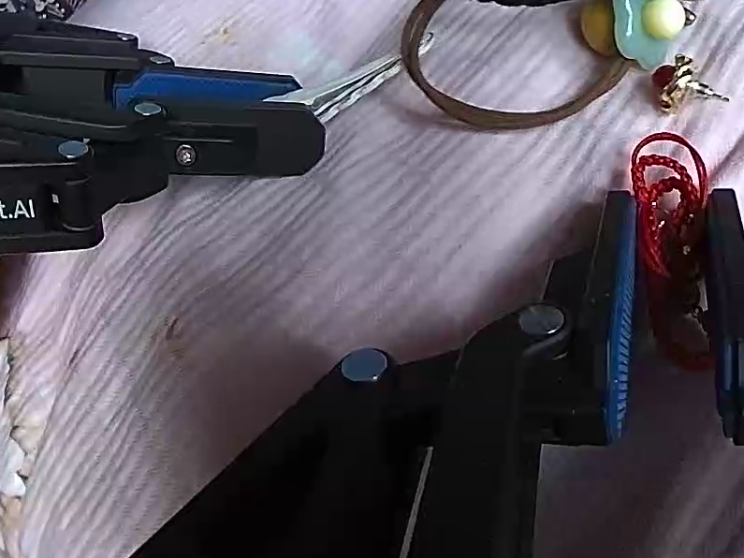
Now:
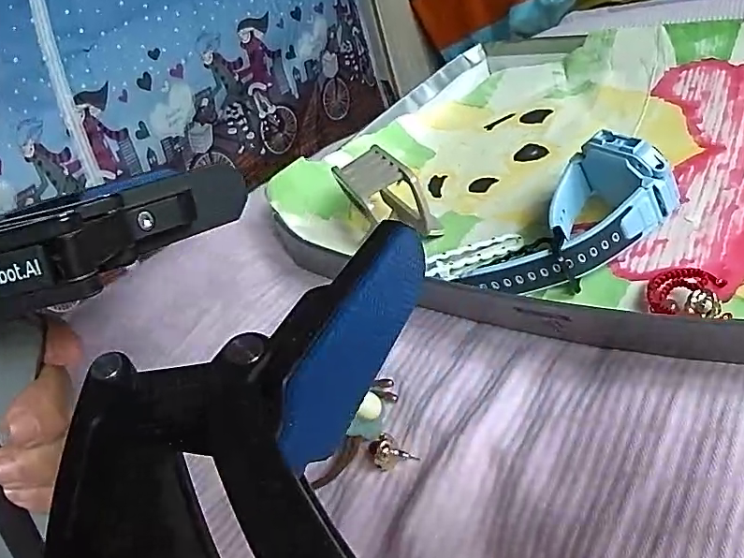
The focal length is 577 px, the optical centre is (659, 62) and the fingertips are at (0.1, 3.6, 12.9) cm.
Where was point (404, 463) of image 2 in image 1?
[704, 103]
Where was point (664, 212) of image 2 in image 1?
out of view
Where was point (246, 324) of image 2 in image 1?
out of view
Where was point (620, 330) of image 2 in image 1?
out of view
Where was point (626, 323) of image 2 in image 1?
out of view
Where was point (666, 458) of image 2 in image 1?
out of view
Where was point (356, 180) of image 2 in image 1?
out of view
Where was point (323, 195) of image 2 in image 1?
out of view
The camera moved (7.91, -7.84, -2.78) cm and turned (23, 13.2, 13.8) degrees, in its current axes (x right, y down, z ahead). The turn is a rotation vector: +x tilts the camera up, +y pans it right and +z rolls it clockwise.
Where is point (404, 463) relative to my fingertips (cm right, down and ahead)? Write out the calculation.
Same point in image 1: (704, 103)
Lens distortion: too large to triangulate
Estimated depth ≈ 15.3 cm
Right of the camera ≈ -9.1 cm
Down from the camera ≈ 14.3 cm
From the fingertips = (right, down, depth) − fingertips = (-9.1, 14.3, 15.3) − (0.1, 3.6, 12.9) = (-9.2, 10.7, 2.4) cm
Between the fingers? no
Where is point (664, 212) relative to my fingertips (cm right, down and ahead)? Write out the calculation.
Same point in image 1: out of view, so can't triangulate
Estimated depth ≈ 25.5 cm
Right of the camera ≈ 0.2 cm
Down from the camera ≈ 6.8 cm
From the fingertips = (right, down, depth) − fingertips = (0.2, 6.8, 25.5) − (0.1, 3.6, 12.9) = (0.1, 3.2, 12.6) cm
Between the fingers? no
